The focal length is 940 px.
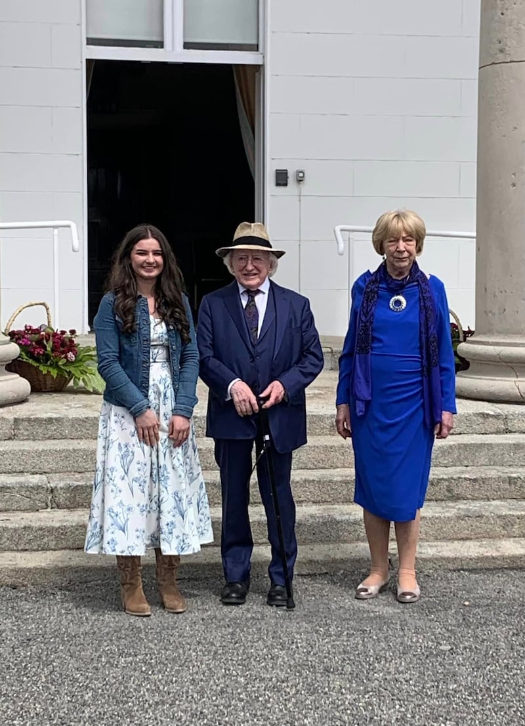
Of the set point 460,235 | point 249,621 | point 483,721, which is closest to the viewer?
point 483,721

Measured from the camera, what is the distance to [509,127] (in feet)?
19.7

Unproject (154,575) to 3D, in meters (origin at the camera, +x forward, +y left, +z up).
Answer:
(4.38, 0.50, -0.99)

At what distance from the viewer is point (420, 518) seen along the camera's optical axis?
15.7ft

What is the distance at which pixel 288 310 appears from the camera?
4.09 meters

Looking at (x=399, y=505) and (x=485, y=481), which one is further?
(x=485, y=481)

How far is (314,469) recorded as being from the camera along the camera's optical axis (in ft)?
17.4

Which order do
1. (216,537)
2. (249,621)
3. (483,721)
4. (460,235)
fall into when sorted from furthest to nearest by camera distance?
1. (460,235)
2. (216,537)
3. (249,621)
4. (483,721)

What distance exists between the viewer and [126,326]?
12.5 feet

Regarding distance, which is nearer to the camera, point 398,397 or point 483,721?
point 483,721

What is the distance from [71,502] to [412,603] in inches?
72.0

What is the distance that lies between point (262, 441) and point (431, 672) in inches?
47.1

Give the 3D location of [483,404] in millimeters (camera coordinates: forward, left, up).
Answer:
(5938, -1396, -266)

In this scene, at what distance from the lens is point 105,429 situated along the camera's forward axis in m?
3.89

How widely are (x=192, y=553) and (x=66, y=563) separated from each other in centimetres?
60

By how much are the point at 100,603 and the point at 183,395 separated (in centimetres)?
100

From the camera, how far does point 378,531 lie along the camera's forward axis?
4188 mm

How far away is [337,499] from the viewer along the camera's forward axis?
505 centimetres

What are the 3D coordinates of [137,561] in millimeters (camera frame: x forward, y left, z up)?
(3879, 516, -819)

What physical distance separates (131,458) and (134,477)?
0.26ft

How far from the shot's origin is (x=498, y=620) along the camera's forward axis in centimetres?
387

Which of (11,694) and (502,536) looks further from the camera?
(502,536)

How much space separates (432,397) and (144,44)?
18.4 feet
